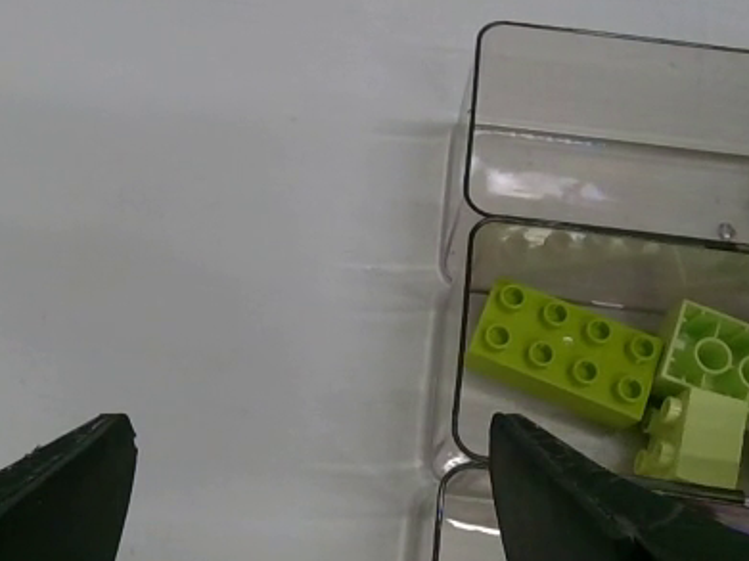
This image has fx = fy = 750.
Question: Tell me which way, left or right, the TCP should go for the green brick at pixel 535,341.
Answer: That's right.

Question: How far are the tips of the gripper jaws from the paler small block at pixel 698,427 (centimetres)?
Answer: That's about 15.2 cm.

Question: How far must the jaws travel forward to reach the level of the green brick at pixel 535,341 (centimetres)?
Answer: About 8.2 cm along the axis.

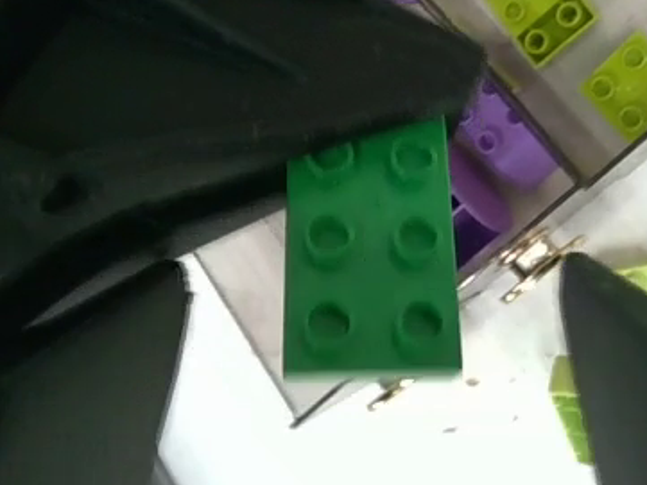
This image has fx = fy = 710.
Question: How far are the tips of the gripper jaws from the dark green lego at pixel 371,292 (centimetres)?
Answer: That's about 2.9 cm.

